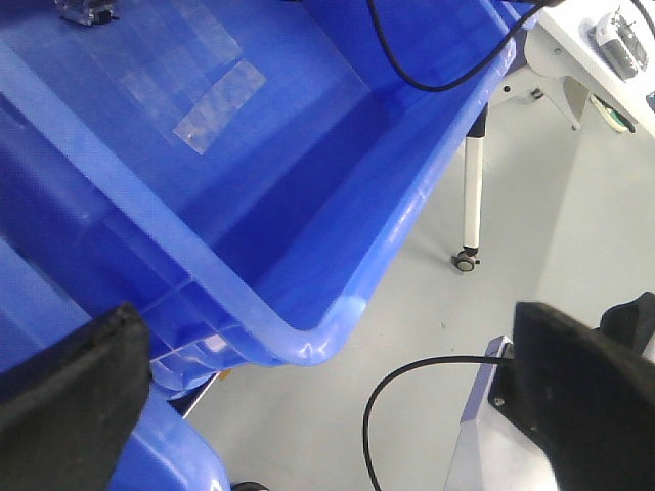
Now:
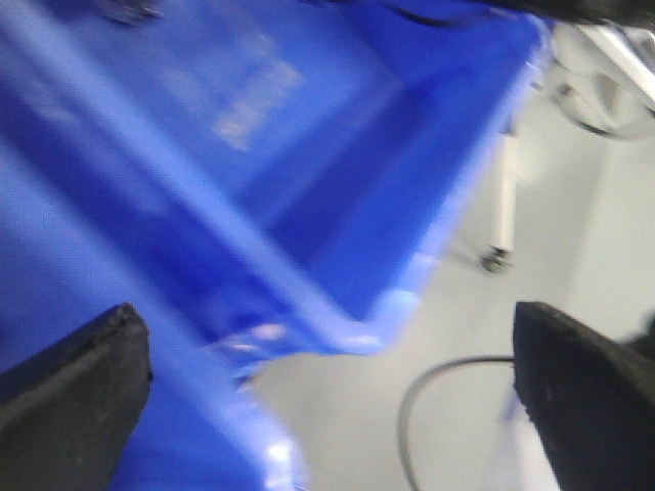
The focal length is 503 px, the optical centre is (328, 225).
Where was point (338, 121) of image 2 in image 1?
[302, 123]
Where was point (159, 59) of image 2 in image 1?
[115, 59]
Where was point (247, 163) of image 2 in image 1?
[207, 165]
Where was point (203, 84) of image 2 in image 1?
[161, 84]
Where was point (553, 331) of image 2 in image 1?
on the gripper
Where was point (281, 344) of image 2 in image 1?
[230, 354]
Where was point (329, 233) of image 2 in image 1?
[291, 237]
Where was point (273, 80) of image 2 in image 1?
[236, 81]
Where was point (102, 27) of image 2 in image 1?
[55, 24]
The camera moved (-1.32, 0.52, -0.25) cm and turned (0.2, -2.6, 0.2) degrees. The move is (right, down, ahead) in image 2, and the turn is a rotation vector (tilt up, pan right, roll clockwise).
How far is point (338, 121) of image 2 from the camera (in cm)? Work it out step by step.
Match in image 1: (302, 123)
Lens distortion: small
Corrected for the turn = (302, 123) rotated by (-0.2, 2.6, -0.2) degrees = (325, 125)
Parallax in x = 325 - 338 = -13 px
Pixels from centre = 325 - 328 = -3 px
Depth = (focal length × move right - pixels from centre × move ahead) / parallax = (503 × (-1.32) - (-3) × (-0.25)) / (-13) = (-663.96 - 0.75) / (-13) = -664.71 / (-13) = 51.1 cm
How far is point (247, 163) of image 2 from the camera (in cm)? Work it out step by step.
Match in image 1: (207, 165)
Lens distortion: small
Corrected for the turn = (207, 165) rotated by (-0.2, 2.6, -0.2) degrees = (231, 168)
Parallax in x = 231 - 247 = -16 px
Pixels from centre = 231 - 328 = -97 px
Depth = (focal length × move right - pixels from centre × move ahead) / parallax = (503 × (-1.32) - (-97) × (-0.25)) / (-16) = (-663.96 - 24.25) / (-16) = -688.21 / (-16) = 43.0 cm
